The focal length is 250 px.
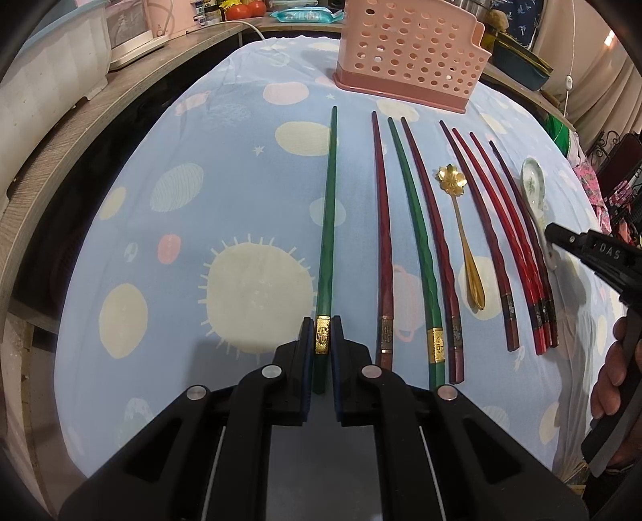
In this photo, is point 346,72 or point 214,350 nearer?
point 214,350

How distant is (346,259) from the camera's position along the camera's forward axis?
14.2 cm

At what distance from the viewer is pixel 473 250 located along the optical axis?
0.152m

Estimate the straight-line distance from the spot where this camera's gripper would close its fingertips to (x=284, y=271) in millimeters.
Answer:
35

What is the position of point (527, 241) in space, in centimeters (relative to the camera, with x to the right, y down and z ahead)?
(17.7, -1.7, 15.8)

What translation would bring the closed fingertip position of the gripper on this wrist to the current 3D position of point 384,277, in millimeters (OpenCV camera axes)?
(36, -25, 7)

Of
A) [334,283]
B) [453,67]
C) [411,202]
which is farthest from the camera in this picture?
[453,67]

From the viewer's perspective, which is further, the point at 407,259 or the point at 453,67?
the point at 453,67

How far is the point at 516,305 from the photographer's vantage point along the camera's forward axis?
13.6cm

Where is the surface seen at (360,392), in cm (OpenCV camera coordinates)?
(1.2, 4.1, 6.8)

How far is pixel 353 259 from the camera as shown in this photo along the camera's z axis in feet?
0.467

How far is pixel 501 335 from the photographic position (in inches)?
4.96

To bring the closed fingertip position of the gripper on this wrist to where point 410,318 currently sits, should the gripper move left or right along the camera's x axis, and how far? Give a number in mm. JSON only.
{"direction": "right", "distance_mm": 50}

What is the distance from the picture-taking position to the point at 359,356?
8.6 cm

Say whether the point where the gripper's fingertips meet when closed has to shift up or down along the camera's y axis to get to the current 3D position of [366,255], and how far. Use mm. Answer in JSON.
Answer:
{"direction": "up", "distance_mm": 37}

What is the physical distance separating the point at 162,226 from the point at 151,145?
0.117 meters

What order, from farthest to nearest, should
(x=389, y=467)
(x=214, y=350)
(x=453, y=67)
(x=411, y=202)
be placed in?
1. (x=453, y=67)
2. (x=411, y=202)
3. (x=214, y=350)
4. (x=389, y=467)

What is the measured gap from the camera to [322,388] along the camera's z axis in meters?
0.110

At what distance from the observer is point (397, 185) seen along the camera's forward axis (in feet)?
0.561

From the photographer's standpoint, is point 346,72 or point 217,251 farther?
point 346,72

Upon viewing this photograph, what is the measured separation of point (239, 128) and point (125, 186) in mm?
115

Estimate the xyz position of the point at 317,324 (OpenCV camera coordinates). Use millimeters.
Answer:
(-2, 33, 124)

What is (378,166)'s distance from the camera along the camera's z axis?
17.7 cm

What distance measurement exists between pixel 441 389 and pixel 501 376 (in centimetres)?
10.0

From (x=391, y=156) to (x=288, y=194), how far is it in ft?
0.311

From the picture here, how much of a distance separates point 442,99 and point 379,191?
0.672ft

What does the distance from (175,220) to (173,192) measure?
0.093 feet
